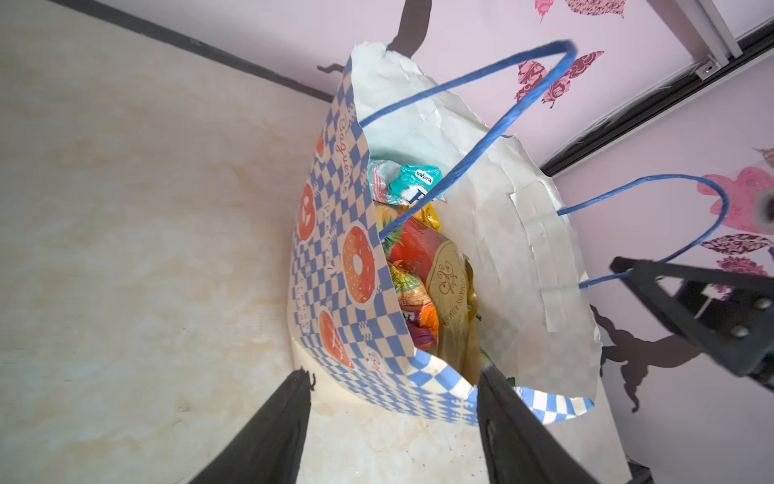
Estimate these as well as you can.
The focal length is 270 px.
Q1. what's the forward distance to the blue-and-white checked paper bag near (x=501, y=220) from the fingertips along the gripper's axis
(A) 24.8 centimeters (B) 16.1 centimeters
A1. A

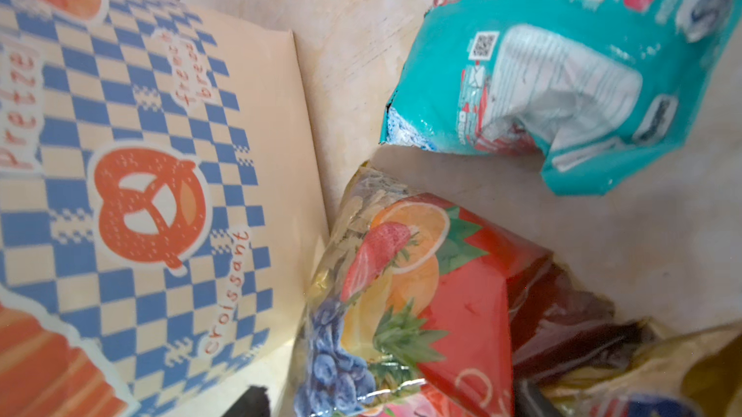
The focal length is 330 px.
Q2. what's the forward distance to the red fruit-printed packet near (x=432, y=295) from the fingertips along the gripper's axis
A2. 2.1 centimeters

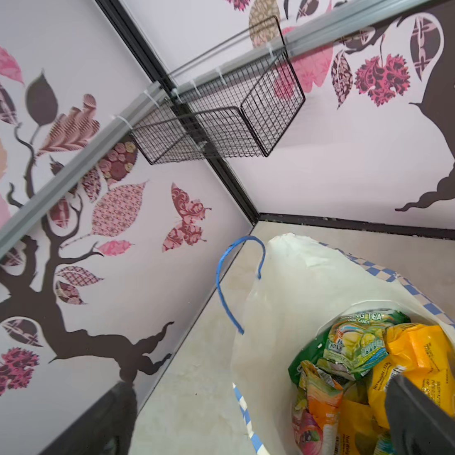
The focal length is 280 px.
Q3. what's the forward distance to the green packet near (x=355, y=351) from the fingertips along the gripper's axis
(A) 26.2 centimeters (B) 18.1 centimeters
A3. A

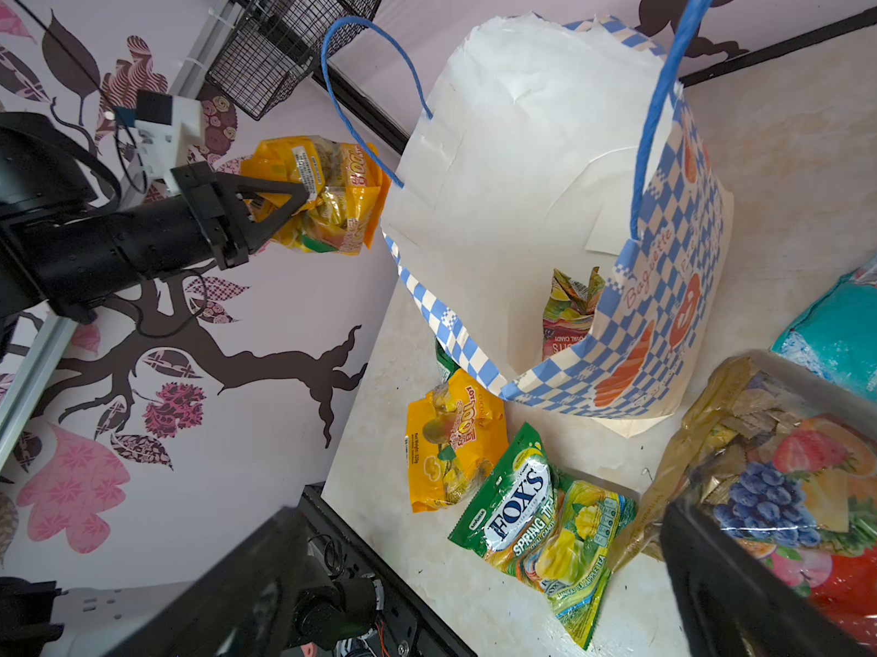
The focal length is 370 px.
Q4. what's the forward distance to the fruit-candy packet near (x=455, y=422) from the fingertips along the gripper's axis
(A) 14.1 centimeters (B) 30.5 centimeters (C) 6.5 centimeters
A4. B

